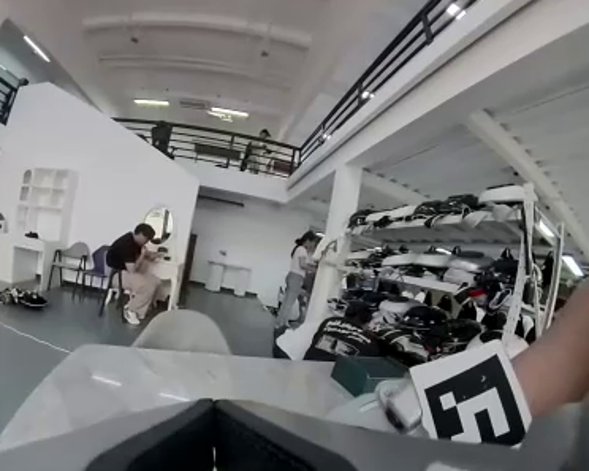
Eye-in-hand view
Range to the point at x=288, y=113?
Approximately 7.30 metres

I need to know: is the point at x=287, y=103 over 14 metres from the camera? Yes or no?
No

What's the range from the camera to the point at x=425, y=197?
Approximately 4.19 metres

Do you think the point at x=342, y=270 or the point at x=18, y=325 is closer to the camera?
The point at x=18, y=325

